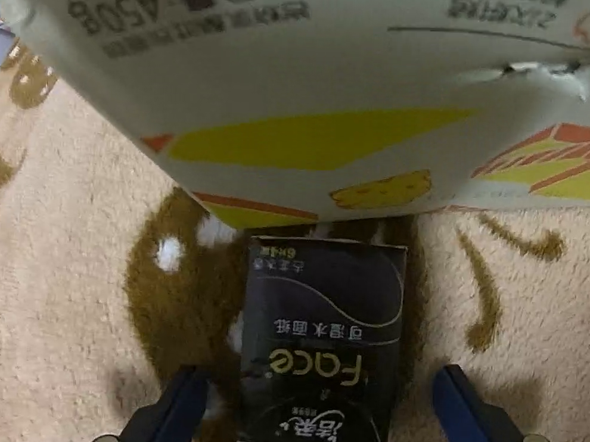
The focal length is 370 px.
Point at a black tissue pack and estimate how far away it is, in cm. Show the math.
Location: (323, 349)
Endpoints: (239, 340), (400, 351)
Size in pixels = √((400 - 239)² + (351 - 340)²) = 161 px
Actual size ≈ 4.6 cm
Depth = focal length × actual size / size in pixels = 370 × 4.6 / 161 = 10.6 cm
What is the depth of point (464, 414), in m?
0.09
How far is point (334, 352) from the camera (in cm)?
10.1
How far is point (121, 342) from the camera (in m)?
0.12
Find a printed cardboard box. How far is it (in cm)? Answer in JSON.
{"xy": [385, 64], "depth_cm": 4.3}
